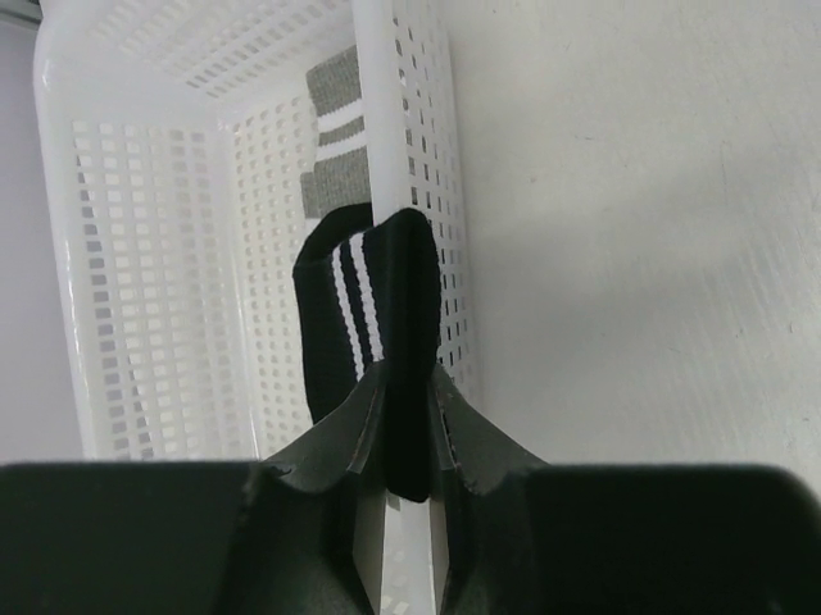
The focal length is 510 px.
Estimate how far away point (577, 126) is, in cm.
22.7
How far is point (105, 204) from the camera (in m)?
0.30
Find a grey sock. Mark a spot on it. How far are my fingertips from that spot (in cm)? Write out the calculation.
Where the fingertips would meet: pixel (408, 373), depth ≈ 14.9 cm
Grey sock: pixel (338, 185), depth ≈ 28.3 cm
Forward = object depth − fingertip depth = 28.3 − 14.9 = 13.4 cm
Right of the fingertips ≈ -4.1 cm
Down from the fingertips ≈ -9.1 cm
Straight-line distance = √(forward² + right² + down²) = √(13.4² + (-4.1)² + (-9.1)²) = 16.7 cm
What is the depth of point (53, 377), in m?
0.48
